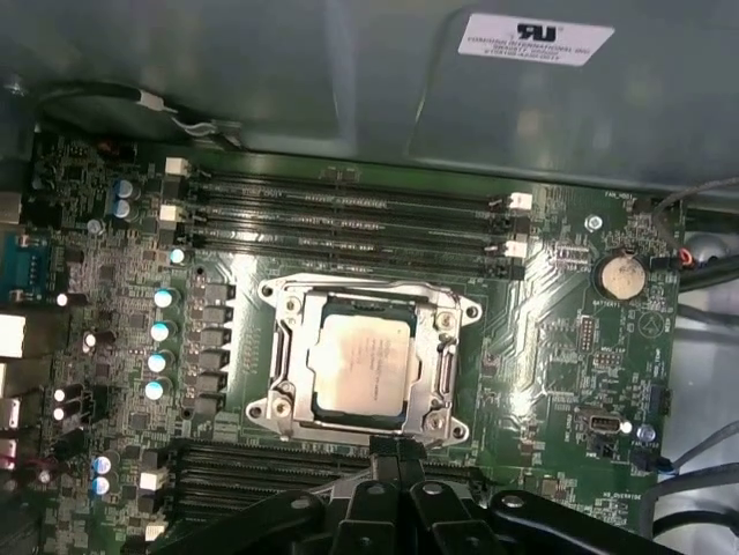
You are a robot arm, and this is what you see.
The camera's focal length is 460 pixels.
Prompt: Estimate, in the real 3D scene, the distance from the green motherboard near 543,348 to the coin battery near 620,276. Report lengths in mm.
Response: 48 mm

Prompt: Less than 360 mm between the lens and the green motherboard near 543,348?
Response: yep

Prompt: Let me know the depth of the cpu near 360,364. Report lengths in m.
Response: 0.205 m

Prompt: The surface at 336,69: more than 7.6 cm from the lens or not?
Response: yep

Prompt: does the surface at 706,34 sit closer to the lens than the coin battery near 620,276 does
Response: yep

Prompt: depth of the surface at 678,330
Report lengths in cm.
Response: 23.0 cm

